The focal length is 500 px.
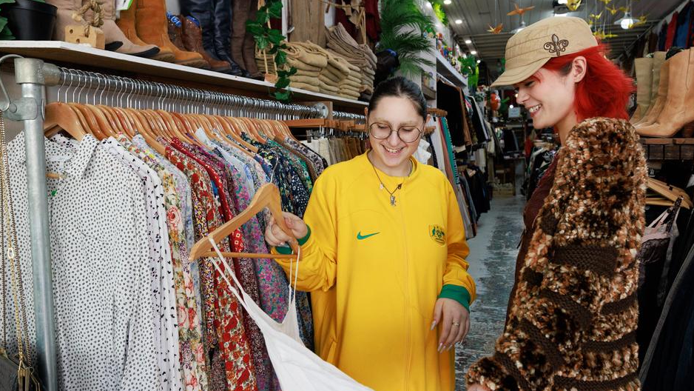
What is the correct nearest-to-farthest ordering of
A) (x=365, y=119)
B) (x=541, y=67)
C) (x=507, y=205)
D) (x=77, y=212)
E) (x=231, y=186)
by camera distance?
(x=541, y=67) → (x=77, y=212) → (x=231, y=186) → (x=365, y=119) → (x=507, y=205)

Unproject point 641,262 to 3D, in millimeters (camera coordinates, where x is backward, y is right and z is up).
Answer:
(-1792, 1095, -250)

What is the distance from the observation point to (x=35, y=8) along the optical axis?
60.2 inches

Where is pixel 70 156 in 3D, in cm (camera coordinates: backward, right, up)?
(-153, -80, 11)

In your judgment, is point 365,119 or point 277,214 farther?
point 365,119

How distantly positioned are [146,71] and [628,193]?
183 centimetres

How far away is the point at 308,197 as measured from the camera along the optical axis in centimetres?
228

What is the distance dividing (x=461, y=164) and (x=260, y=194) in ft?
20.1

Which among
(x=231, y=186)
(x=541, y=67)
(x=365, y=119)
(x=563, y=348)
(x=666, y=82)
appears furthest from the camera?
(x=365, y=119)

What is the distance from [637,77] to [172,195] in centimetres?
229

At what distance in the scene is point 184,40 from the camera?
2361 millimetres

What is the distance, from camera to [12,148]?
153 cm

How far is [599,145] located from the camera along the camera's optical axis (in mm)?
995

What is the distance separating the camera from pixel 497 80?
1423 millimetres

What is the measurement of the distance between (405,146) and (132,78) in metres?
1.13

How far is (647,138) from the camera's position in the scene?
6.43 feet

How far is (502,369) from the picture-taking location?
0.93m

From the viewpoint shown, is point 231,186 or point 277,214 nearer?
point 277,214

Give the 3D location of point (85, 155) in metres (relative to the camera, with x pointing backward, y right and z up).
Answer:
(-1.48, -0.73, 0.11)

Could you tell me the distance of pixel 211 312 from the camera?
1.63 metres

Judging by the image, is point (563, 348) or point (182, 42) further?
point (182, 42)

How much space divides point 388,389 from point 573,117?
3.44ft

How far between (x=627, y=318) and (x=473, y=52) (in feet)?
52.2
